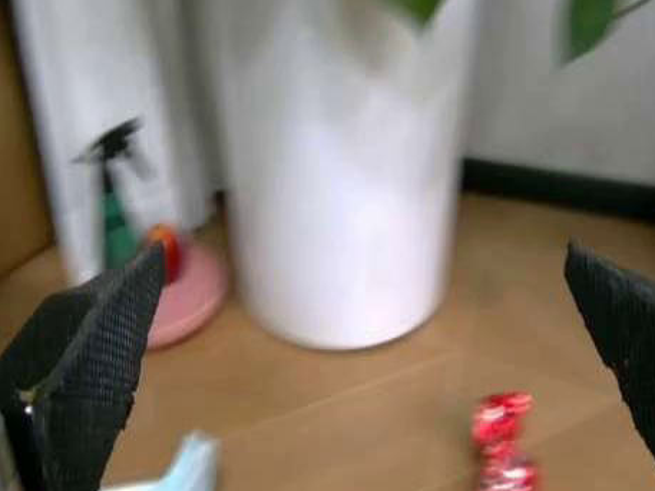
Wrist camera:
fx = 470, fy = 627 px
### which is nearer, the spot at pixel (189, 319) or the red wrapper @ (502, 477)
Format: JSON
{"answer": "red wrapper @ (502, 477)"}

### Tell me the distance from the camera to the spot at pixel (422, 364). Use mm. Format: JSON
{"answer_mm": 655}

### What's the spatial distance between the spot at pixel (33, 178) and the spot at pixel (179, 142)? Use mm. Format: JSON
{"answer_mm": 289}

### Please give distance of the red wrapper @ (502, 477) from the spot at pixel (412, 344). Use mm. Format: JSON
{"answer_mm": 217}

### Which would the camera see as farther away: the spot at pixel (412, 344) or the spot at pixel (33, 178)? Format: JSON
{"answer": "spot at pixel (33, 178)"}

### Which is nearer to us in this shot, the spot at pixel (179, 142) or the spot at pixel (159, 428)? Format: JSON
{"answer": "spot at pixel (159, 428)"}

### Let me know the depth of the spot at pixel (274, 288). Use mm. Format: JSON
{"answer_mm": 664}

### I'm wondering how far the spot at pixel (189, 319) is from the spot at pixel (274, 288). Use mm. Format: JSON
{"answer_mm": 146}

